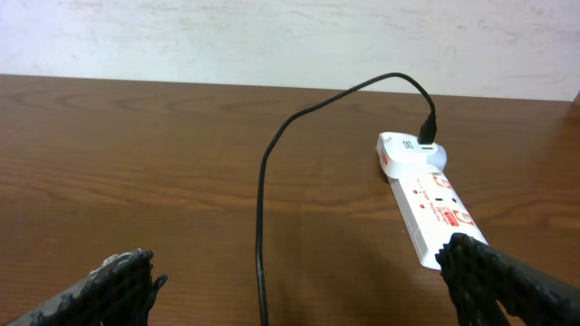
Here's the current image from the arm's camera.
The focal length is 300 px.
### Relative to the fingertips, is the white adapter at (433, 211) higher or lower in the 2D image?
higher

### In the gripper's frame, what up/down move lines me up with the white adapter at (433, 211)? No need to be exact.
down 9 centimeters

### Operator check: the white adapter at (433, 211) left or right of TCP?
right

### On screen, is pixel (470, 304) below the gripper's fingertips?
yes

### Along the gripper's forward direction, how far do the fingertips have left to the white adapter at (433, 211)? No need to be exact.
17 centimeters

